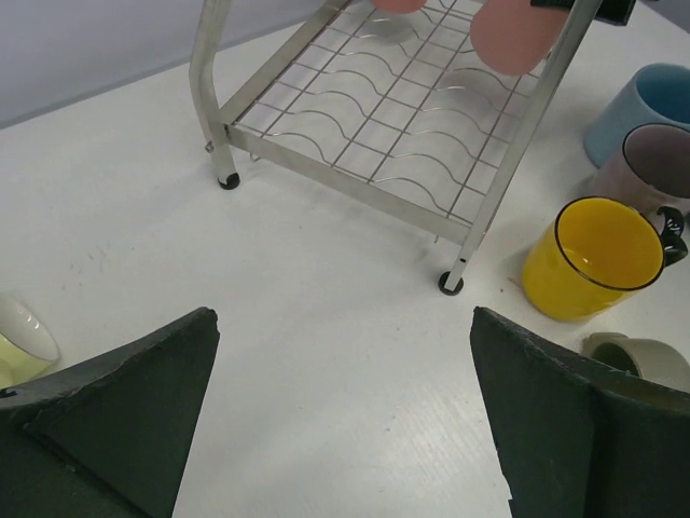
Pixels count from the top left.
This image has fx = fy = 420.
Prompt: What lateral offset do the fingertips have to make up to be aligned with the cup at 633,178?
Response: Right 25.4 cm

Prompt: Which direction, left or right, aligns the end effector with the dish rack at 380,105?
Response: Right

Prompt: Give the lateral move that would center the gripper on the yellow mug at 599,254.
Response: Right 23.9 cm

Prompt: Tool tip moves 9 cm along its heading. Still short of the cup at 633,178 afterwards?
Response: Yep

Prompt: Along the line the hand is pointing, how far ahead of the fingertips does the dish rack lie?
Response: 40.7 cm

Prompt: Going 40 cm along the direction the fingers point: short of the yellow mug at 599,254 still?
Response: Nope

